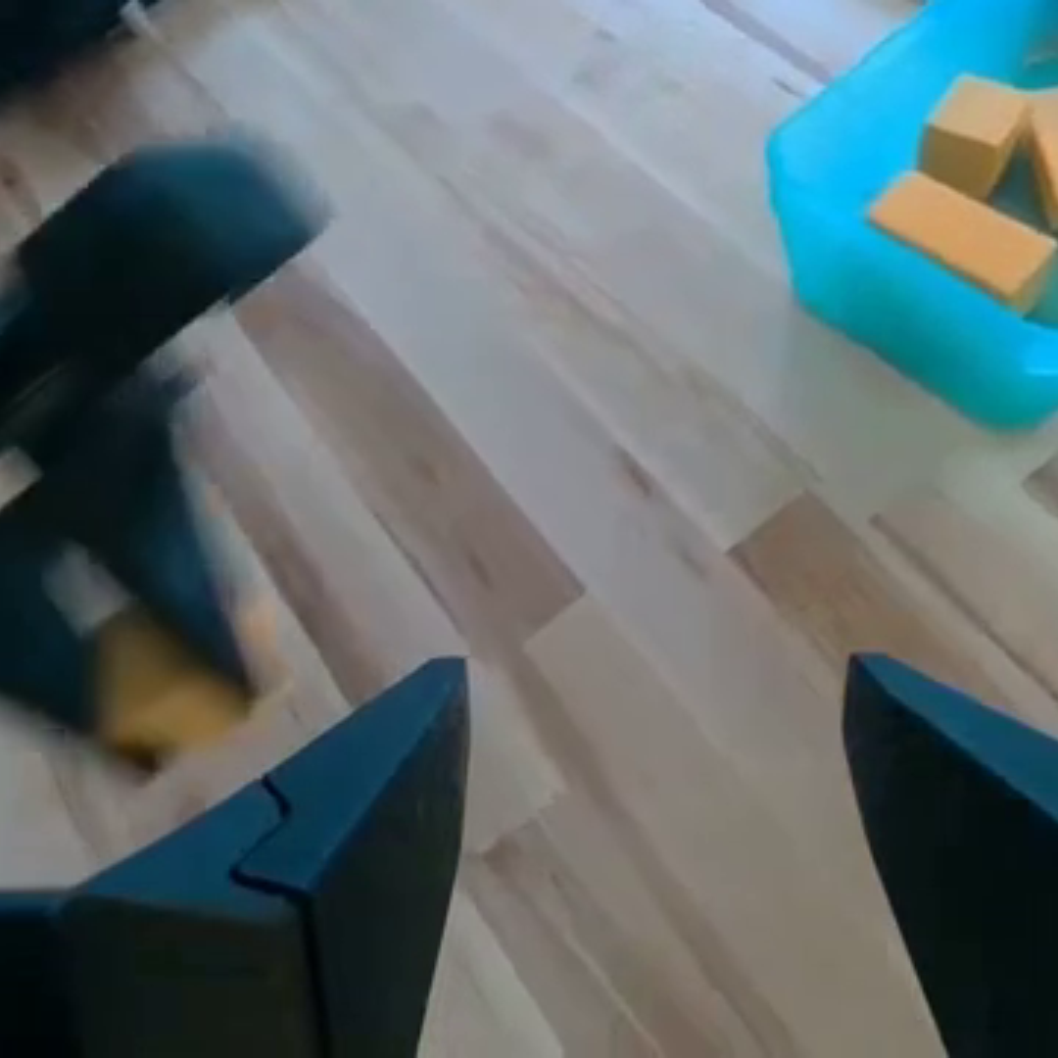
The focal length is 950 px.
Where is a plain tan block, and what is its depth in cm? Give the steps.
Position in the image: (933, 218)
Edge pixels: (881, 197), (1044, 278)
Span in pixels = √((1044 − 881)² + (278 − 197)²) = 182 px
Actual span ≈ 6.4 cm
Distance from the camera = focal length × actual span ÷ span in pixels = 950 × 6.4 ÷ 182 = 33.4 cm
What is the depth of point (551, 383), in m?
0.371
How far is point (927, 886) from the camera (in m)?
0.085
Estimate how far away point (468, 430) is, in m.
0.367
